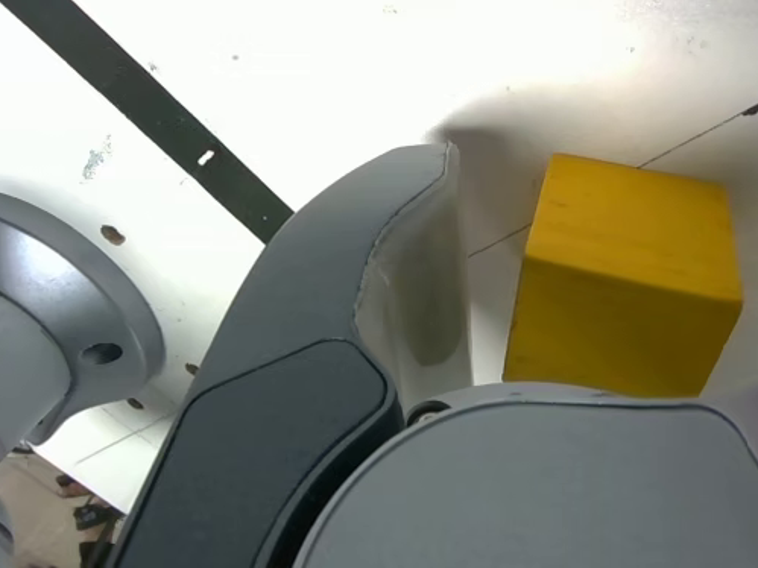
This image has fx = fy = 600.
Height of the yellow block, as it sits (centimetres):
4
